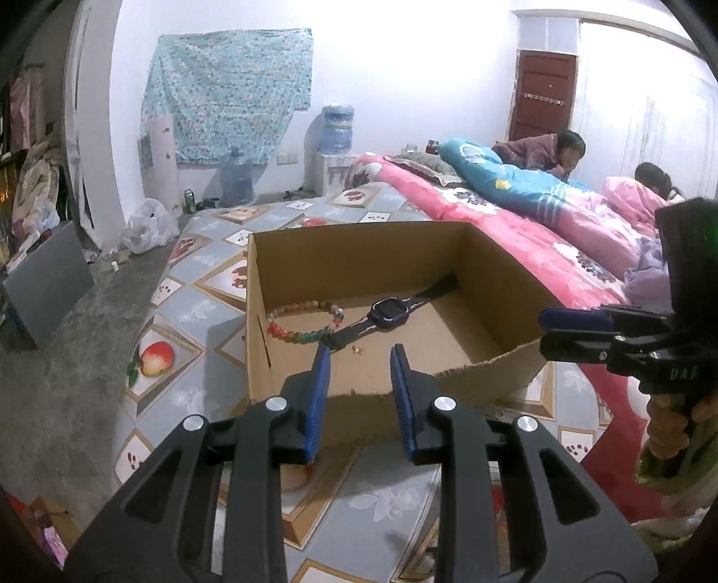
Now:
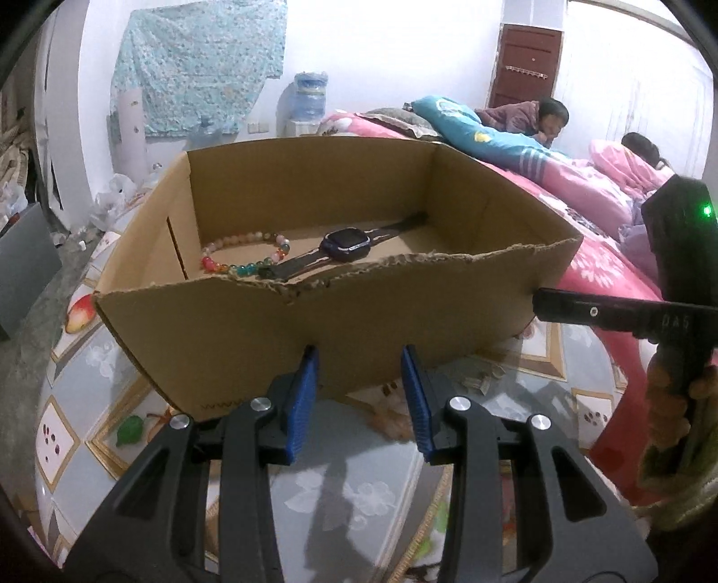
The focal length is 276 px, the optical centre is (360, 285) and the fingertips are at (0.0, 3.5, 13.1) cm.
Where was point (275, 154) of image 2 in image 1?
[329, 238]
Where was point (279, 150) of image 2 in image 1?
[332, 234]
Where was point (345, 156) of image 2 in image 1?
[388, 242]
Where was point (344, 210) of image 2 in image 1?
[385, 283]
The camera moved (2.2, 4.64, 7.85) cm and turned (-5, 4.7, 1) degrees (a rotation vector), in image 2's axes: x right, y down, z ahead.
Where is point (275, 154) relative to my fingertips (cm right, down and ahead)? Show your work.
Match in image 1: (329, 238)
Lens distortion: too large to triangulate
Estimated depth ≈ 24.8 cm
Right of the camera ≈ -8.6 cm
Down from the camera ≈ -13.2 cm
From the fingertips = (right, down, depth) − fingertips = (-8.6, -13.2, 24.8) − (0.0, 3.5, 13.1) = (-8.6, -16.7, 11.7) cm
Between the fingers? no
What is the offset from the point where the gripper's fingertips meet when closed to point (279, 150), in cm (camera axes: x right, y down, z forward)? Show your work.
Match in image 1: (332, 234)
Lens distortion: too large to triangulate
Estimated depth ≈ 24.6 cm
Right of the camera ≈ -8.2 cm
Down from the camera ≈ -13.6 cm
From the fingertips = (right, down, depth) − fingertips = (-8.2, -13.6, 24.6) − (0.0, 3.5, 13.1) = (-8.2, -17.1, 11.5) cm
Between the fingers? no
